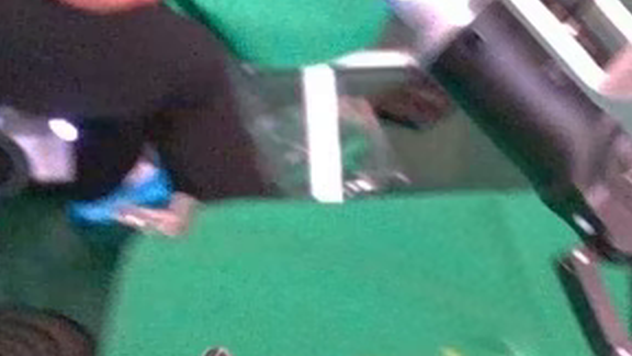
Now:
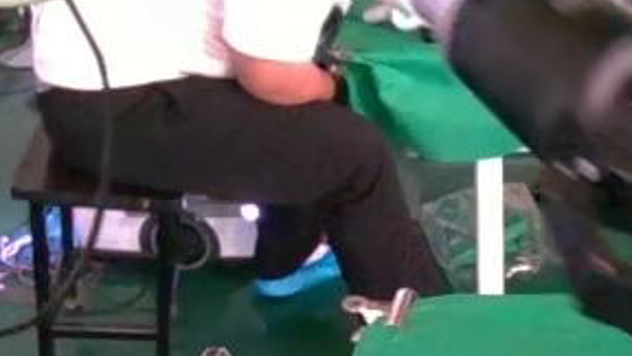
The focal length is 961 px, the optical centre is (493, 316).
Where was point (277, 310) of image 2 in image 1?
[96, 235]
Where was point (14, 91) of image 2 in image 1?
out of view
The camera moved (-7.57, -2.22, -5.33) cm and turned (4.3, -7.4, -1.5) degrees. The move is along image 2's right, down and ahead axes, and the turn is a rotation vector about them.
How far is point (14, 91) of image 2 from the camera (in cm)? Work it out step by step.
In image 1: out of view, so can't triangulate
Depth by eye ≈ 337.2 cm
